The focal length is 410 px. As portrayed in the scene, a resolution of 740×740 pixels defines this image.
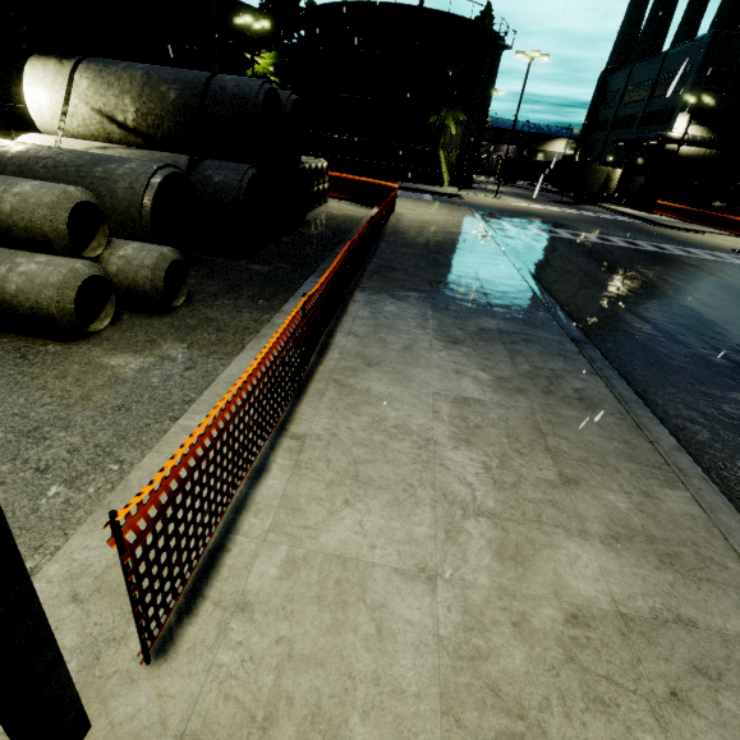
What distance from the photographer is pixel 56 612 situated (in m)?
2.36

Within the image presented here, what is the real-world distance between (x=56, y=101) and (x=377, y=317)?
932cm

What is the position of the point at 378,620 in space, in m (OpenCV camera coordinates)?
(0.05, 1.55, 2.57)

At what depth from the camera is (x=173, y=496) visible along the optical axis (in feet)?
6.88

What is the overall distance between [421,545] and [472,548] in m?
0.39

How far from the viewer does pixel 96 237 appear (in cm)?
592

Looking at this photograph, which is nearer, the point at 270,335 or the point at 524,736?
the point at 524,736

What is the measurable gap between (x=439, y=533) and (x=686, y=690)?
1640 millimetres

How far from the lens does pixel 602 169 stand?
138 feet

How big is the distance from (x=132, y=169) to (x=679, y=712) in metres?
9.17

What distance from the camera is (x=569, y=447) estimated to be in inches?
174

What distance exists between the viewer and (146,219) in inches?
270

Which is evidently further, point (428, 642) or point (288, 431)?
point (288, 431)

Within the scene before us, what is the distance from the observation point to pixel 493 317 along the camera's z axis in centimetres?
775

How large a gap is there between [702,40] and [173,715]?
56958mm

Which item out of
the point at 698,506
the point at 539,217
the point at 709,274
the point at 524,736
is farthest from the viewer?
the point at 539,217

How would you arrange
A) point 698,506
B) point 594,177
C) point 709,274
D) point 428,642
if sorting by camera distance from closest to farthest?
point 428,642 < point 698,506 < point 709,274 < point 594,177

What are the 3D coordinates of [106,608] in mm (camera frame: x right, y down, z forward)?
(-1550, 1404, 2410)

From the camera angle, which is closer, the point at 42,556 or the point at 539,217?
the point at 42,556

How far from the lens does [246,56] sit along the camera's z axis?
37.1m

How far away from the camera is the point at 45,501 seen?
124 inches

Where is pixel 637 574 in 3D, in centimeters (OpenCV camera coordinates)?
(201, 153, 313)

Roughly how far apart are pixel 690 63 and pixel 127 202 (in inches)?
2106
